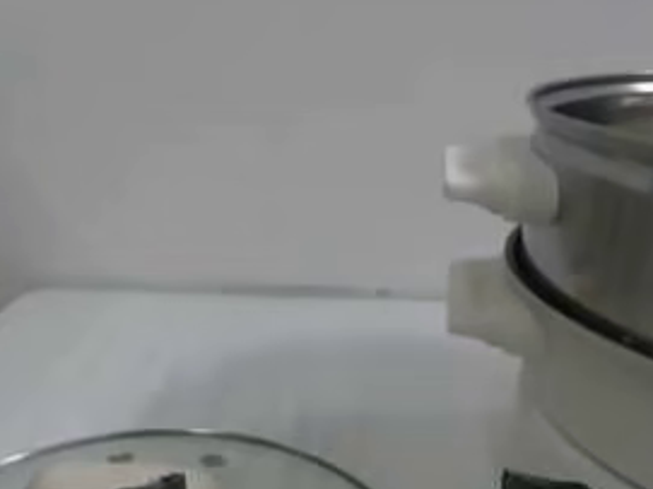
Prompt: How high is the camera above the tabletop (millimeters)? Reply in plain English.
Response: The camera is at 267 mm.

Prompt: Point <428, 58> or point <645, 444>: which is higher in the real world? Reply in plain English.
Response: It's point <428, 58>.

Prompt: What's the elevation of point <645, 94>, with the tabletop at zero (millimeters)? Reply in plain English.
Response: Its height is 208 mm.

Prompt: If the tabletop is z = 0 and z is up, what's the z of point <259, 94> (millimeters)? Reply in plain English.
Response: It's 175 mm up.

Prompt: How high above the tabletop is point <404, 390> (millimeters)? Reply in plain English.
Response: Its height is 0 mm.

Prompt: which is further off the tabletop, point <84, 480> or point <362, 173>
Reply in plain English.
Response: Point <362, 173> is higher.

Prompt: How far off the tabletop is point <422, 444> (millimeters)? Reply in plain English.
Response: It's 0 mm up.

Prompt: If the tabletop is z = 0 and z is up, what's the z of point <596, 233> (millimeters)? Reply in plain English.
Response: It's 181 mm up.

